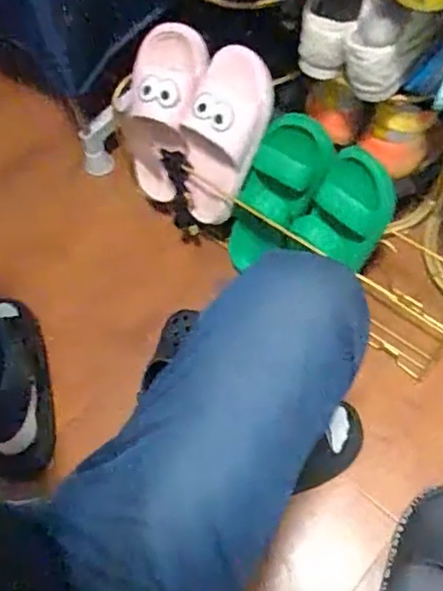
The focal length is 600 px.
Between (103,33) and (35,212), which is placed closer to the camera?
(103,33)

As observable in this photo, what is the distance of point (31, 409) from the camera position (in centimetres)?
88.6

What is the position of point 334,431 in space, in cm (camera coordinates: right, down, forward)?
(16.6, 20.2, 85.5)

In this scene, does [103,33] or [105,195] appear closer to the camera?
[103,33]

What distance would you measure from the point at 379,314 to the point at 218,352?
1.707 feet

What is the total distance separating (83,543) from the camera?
0.44 metres

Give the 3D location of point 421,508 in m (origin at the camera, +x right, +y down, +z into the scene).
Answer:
(0.285, 0.305, 0.808)

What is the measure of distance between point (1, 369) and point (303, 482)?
0.45 meters

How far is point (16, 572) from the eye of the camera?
42.6cm

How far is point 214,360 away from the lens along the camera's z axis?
48.0 centimetres

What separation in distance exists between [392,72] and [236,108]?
0.23 meters

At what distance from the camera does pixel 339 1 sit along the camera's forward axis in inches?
29.00

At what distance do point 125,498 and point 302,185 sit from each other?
57.3 centimetres

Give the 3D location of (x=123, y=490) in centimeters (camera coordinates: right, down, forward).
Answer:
(-7.4, 15.0, 46.0)

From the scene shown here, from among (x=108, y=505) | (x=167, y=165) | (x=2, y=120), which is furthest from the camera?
(x=2, y=120)

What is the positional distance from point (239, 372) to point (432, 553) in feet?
1.66

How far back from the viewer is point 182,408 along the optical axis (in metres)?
0.48

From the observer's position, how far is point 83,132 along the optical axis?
1.10 m

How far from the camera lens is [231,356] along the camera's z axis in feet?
1.54

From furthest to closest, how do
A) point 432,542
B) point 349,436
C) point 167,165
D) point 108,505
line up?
point 167,165 → point 349,436 → point 432,542 → point 108,505

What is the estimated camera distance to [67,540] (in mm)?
441

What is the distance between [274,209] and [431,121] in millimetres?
250

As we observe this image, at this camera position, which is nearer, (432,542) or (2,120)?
(432,542)
